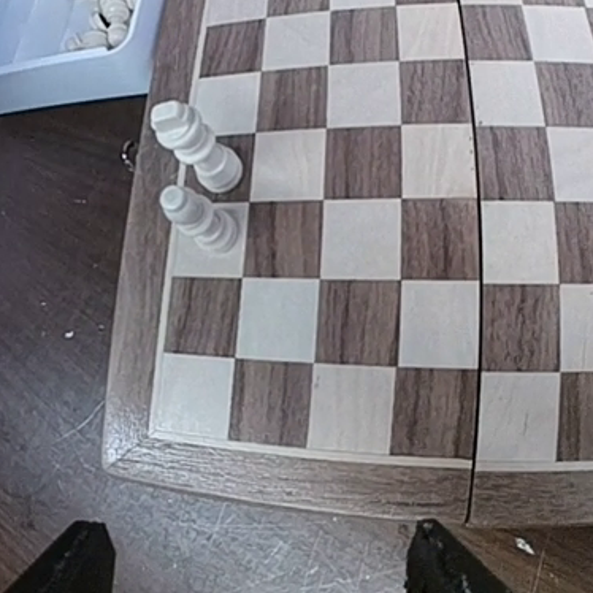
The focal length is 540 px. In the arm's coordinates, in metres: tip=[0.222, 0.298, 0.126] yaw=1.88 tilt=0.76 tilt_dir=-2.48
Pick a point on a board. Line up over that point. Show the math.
Board: pixel (479, 284)
Going straight down, the gripper lands at: (335, 491)
Error right in the image ≈ 0.054 m
Error up in the image ≈ 0.069 m
Image right, in the arm's axes = (cos(yaw), sin(yaw)) = (cos(1.88), sin(1.88)) = (-0.304, 0.953)
Image up, in the arm's axes = (-sin(yaw), cos(yaw)) = (-0.953, -0.304)
Move = error right · image right + error up · image up = 0.054 · (-0.304, 0.953) + 0.069 · (-0.953, -0.304) = (-0.082, 0.030) m
Goal = tip + move = (0.222, 0.298) + (-0.082, 0.030) = (0.140, 0.328) m
Length of the move = √((-0.082)² + 0.030²) = 0.087 m
Already lined up (within 0.02 m)? 0.087 ≥ 0.02, so no
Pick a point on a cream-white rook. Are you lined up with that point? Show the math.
Cream-white rook: pixel (183, 133)
Going straight down, the gripper lands at: (335, 491)
Error right in the image ≈ -0.036 m
Error up in the image ≈ 0.118 m
Image right, in the arm's axes = (cos(yaw), sin(yaw)) = (cos(1.88), sin(1.88)) = (-0.304, 0.953)
Image up, in the arm's axes = (-sin(yaw), cos(yaw)) = (-0.953, -0.304)
Move = error right · image right + error up · image up = -0.036 · (-0.304, 0.953) + 0.118 · (-0.953, -0.304) = (-0.102, -0.070) m
Goal = tip + move = (0.222, 0.298) + (-0.102, -0.070) = (0.120, 0.228) m
Length of the move = √((-0.102)² + (-0.070)²) = 0.124 m
Lined up (within 0.02 m)? 0.124 ≥ 0.02, so no
